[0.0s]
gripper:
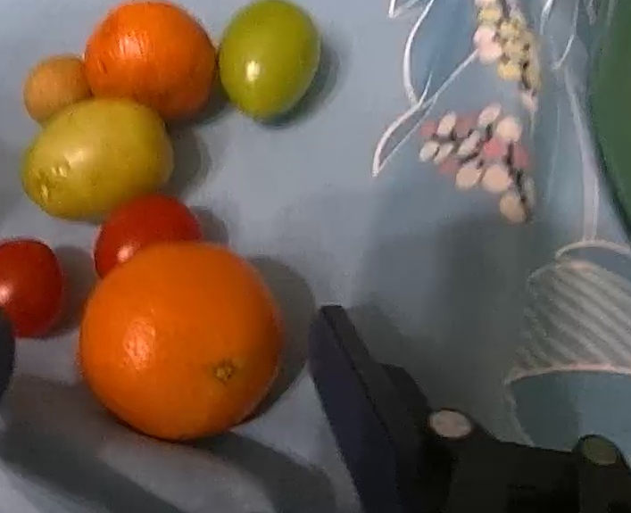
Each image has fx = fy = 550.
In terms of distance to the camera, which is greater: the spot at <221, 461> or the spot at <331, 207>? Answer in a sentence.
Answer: Comparing the spot at <331, 207> and the spot at <221, 461>, the more distant object is the spot at <331, 207>.
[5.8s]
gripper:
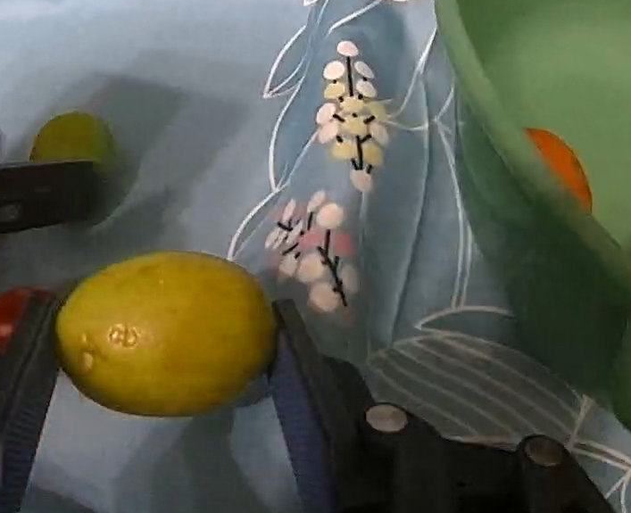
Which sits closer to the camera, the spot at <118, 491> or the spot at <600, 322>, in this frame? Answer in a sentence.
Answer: When the spot at <118, 491> and the spot at <600, 322> are compared by distance to the camera, the closer is the spot at <600, 322>.
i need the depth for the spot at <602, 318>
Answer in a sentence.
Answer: The camera sees the spot at <602, 318> at a depth of 101 mm.
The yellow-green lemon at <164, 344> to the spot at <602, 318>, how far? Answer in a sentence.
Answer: Between the yellow-green lemon at <164, 344> and the spot at <602, 318>, the distance is 87 mm.
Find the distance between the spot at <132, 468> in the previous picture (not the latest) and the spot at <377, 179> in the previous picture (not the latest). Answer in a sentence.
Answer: The spot at <132, 468> in the previous picture (not the latest) and the spot at <377, 179> in the previous picture (not the latest) sit about 110 mm from each other.
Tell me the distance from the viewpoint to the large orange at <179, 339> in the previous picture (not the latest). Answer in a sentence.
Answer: The large orange at <179, 339> in the previous picture (not the latest) lies at roughly 106 mm from the camera.
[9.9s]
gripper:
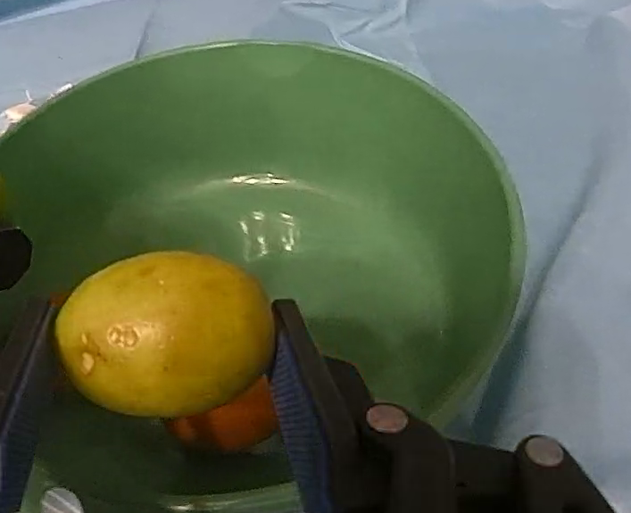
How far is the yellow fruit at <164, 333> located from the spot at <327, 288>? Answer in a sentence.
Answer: The vector from the yellow fruit at <164, 333> to the spot at <327, 288> has a length of 150 mm.
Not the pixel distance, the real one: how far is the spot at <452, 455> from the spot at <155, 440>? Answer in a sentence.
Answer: As the crow flies, the spot at <452, 455> to the spot at <155, 440> is 138 mm.
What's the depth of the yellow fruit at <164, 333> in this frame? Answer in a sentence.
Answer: From where the picture was taken, the yellow fruit at <164, 333> is about 97 mm away.
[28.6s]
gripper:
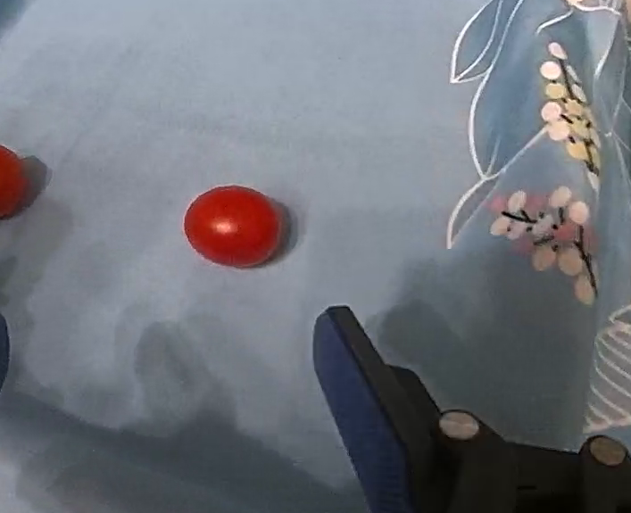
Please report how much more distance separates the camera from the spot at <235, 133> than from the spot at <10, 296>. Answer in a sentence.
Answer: The distance from the camera to the spot at <235, 133> exceeds that to the spot at <10, 296> by 36 mm.
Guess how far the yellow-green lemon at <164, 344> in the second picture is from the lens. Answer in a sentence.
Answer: Measured from the camera, the yellow-green lemon at <164, 344> in the second picture is 96 mm away.
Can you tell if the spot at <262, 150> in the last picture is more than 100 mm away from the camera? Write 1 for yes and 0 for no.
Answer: 1
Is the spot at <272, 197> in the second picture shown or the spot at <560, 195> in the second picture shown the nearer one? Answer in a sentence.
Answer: Looking at the spot at <272, 197> in the second picture shown and the spot at <560, 195> in the second picture shown, the camera sits closer to the spot at <560, 195> in the second picture shown.
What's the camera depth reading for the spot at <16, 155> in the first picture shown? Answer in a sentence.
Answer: From the lens, the spot at <16, 155> in the first picture shown is about 168 mm away.
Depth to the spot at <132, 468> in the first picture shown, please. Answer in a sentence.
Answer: Judging by eye, the spot at <132, 468> in the first picture shown is 101 mm from the camera.
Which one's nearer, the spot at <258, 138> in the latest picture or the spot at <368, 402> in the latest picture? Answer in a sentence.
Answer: Comparing the spot at <258, 138> in the latest picture and the spot at <368, 402> in the latest picture, the smaller distance from the camera belongs to the spot at <368, 402> in the latest picture.
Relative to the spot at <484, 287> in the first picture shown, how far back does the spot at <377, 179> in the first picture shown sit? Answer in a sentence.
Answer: The spot at <377, 179> in the first picture shown sits deeper in the scene than the spot at <484, 287> in the first picture shown, by 46 mm.
